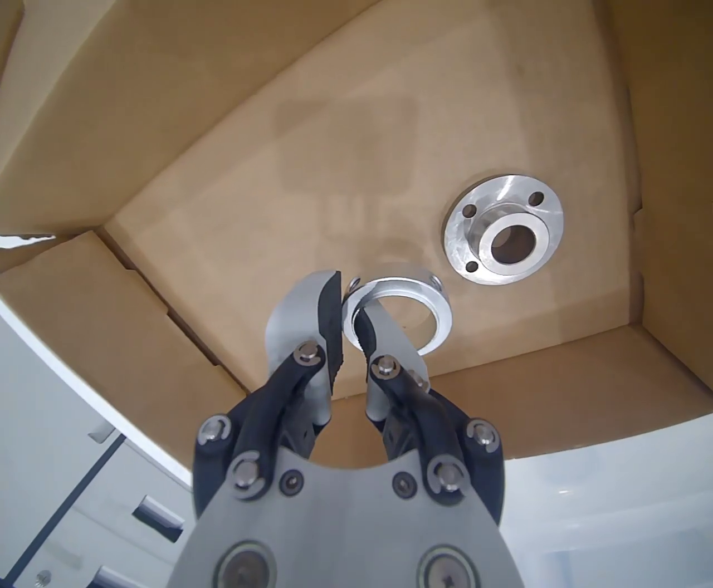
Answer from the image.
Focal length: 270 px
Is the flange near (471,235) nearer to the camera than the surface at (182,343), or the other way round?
Going with the flange near (471,235).
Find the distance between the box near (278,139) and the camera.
About 0.132 metres.
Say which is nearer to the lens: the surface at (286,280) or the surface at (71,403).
The surface at (286,280) is the nearer one.
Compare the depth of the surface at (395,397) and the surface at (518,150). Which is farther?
The farther one is the surface at (518,150).
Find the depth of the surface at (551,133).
Approximately 0.112 metres.
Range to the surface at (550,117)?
I'd estimate 0.109 metres.
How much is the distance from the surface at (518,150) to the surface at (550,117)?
About 0.017 metres, straight-line.
